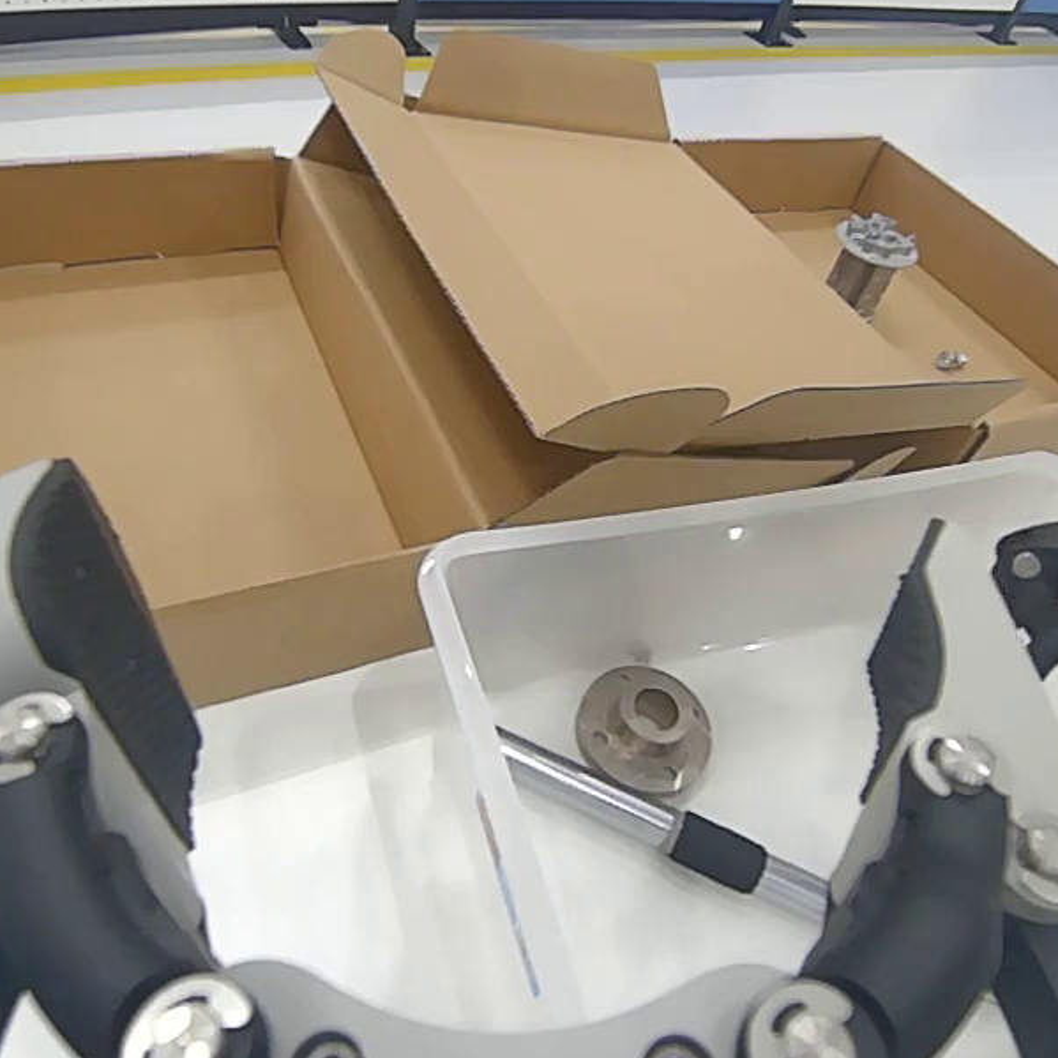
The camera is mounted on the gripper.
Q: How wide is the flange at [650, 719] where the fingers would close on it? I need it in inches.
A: 2.2 in
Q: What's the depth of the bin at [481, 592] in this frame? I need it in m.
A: 0.305 m
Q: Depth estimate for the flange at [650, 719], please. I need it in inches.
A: 13.7 in
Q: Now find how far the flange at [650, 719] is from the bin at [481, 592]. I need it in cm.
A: 10.1 cm
